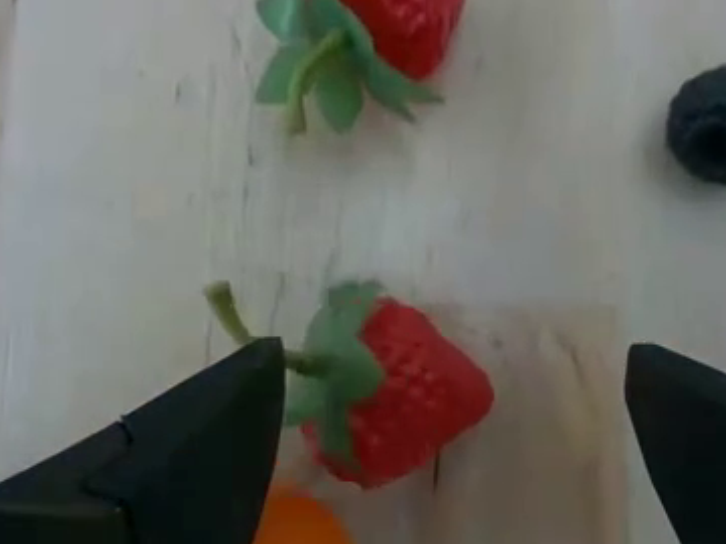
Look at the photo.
If the robot moves its gripper to the left, does the gripper head away from the red strawberry at 390,397? no
As seen in the frame, should the red strawberry at 390,397 be carried up or down to reach the thin stem at 333,43? up
gripper close to the thin stem at 333,43: should it move right or left to line up? left
